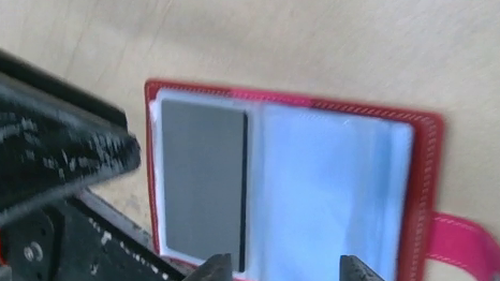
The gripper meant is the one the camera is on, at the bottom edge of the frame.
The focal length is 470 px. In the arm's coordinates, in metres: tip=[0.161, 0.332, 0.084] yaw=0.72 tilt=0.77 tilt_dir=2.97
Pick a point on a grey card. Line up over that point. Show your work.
Grey card: at (204, 130)
Going straight down, the gripper lands at: (361, 218)
Offset right in the picture ≈ -0.085 m
Offset up in the picture ≈ 0.033 m
Picture right, in the arm's axes = (cos(yaw), sin(yaw)) = (cos(0.72), sin(0.72)) = (0.752, 0.659)
Picture up, in the arm's axes = (-sin(yaw), cos(yaw)) = (-0.659, 0.752)
Move = offset right · picture right + offset up · picture up = -0.085 · (0.752, 0.659) + 0.033 · (-0.659, 0.752) = (-0.086, -0.031) m
Goal = tip + move = (0.161, 0.332) + (-0.086, -0.031) = (0.075, 0.301) m
Length of the move = √((-0.086)² + (-0.031)²) = 0.091 m
Lined up before moving (within 0.02 m)? 0.091 ≥ 0.02, so no
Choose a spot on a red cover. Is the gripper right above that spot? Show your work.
Red cover: at (425, 121)
Going straight down, the gripper lands at: (361, 218)
Offset right in the picture ≈ 0.023 m
Offset up in the picture ≈ 0.043 m
Picture right, in the arm's axes = (cos(yaw), sin(yaw)) = (cos(0.72), sin(0.72)) = (0.752, 0.659)
Picture up, in the arm's axes = (-sin(yaw), cos(yaw)) = (-0.659, 0.752)
Move = offset right · picture right + offset up · picture up = 0.023 · (0.752, 0.659) + 0.043 · (-0.659, 0.752) = (-0.011, 0.047) m
Goal = tip + move = (0.161, 0.332) + (-0.011, 0.047) = (0.150, 0.379) m
Length of the move = √((-0.011)² + 0.047²) = 0.048 m
Lined up (within 0.02 m)? 0.048 ≥ 0.02, so no
